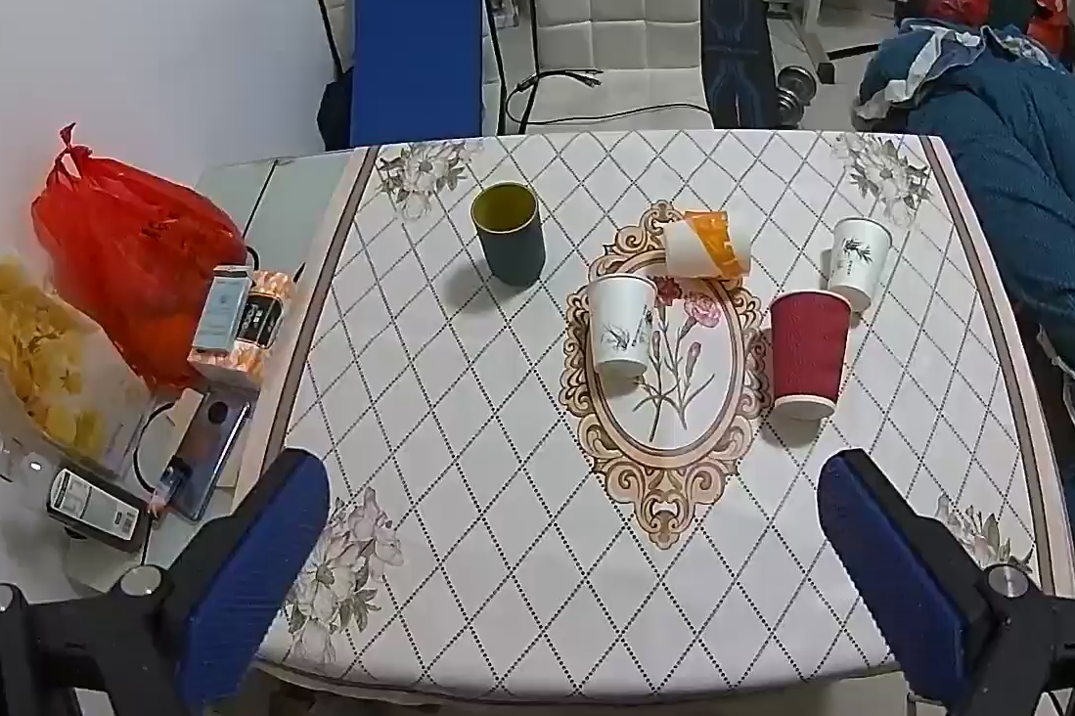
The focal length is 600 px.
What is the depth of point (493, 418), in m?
0.601
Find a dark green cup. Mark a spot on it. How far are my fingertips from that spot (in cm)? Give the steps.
Where the fingertips would meet: pixel (568, 435), depth ~ 13.1 cm
Dark green cup: pixel (508, 219), depth ~ 65.4 cm
Forward = object depth - fingertip depth = 65.4 - 13.1 = 52.3 cm
Right of the fingertips ~ -6.7 cm
Down from the fingertips ~ -9.9 cm
Distance = sqrt(forward**2 + right**2 + down**2) = sqrt(52.3**2 + (-6.7)**2 + (-9.9)**2) = 53.6 cm
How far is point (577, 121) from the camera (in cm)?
132.1
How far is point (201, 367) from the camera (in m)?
0.611
